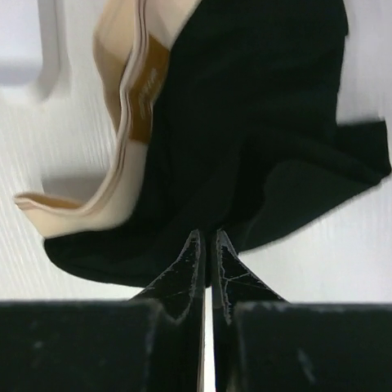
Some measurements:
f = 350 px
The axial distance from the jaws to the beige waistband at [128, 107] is 7.4 cm.
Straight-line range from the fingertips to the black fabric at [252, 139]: 7.7 cm.
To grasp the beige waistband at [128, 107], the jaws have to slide left.
